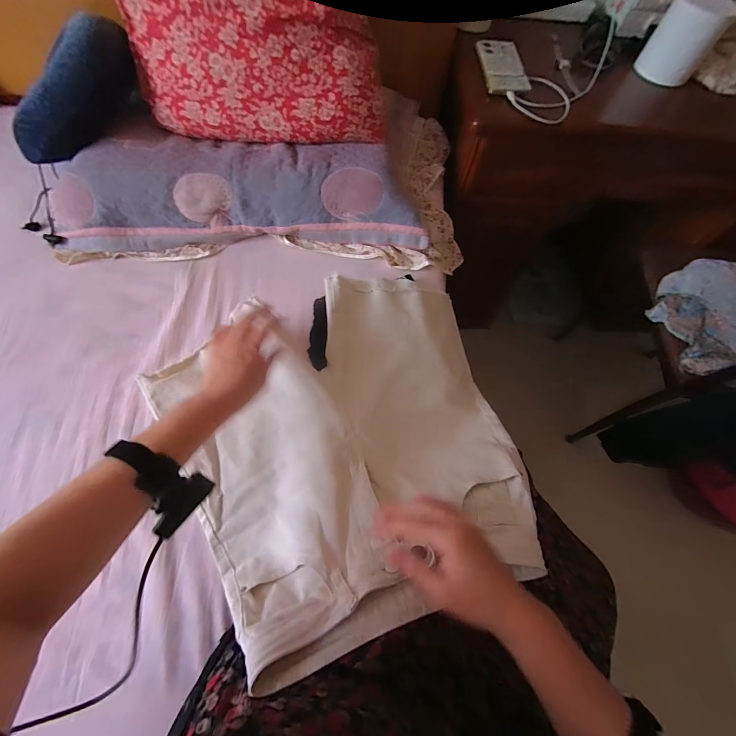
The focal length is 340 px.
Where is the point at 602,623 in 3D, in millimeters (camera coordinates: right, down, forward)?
(315, 344, 453)

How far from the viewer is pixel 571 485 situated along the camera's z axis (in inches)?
67.87

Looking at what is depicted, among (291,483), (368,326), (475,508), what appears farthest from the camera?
(368,326)

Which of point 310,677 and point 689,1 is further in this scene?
point 689,1

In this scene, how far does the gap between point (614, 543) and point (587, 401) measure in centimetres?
72.0

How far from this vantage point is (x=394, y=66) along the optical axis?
0.741 metres

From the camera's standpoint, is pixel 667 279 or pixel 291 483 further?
pixel 667 279

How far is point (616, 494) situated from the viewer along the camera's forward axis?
1.595m

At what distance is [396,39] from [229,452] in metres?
0.883

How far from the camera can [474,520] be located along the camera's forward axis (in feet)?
1.377

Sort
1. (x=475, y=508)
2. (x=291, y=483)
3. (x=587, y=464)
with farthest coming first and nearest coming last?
(x=587, y=464) → (x=291, y=483) → (x=475, y=508)

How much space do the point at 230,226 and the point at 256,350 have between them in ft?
1.159

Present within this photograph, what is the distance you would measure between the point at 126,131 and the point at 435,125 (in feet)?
2.137

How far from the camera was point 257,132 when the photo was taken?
24.79 inches

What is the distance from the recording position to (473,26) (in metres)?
0.720

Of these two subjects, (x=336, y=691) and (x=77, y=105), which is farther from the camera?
(x=77, y=105)

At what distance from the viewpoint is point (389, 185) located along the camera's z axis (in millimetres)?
635

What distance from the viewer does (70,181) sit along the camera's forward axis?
61.2 centimetres

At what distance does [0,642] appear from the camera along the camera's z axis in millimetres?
218

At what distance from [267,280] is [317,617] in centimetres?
53.5

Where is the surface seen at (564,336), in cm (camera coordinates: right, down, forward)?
(84.4, -13.4, 144.5)

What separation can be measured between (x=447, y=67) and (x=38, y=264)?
92.8 cm

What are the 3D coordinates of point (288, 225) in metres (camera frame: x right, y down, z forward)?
(-0.154, -0.275, 0.650)
